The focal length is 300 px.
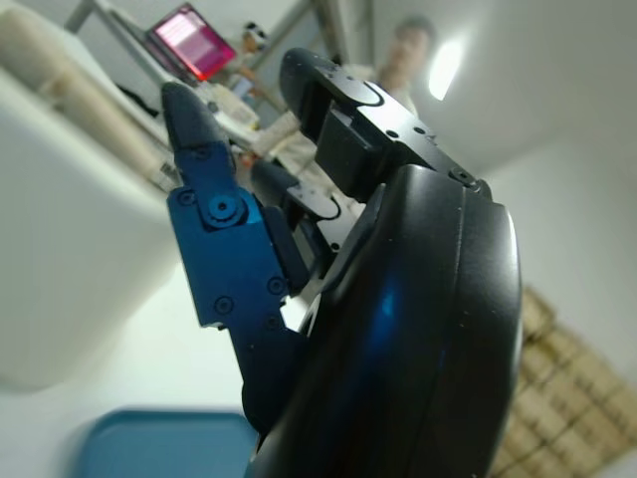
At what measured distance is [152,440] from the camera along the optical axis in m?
0.252

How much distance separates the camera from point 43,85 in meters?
0.178

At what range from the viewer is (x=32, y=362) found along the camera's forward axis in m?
0.203

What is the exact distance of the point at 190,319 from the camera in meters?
0.382

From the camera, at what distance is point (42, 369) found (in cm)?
20.9

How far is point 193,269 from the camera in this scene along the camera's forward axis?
0.232 feet

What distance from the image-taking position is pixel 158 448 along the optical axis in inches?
9.92
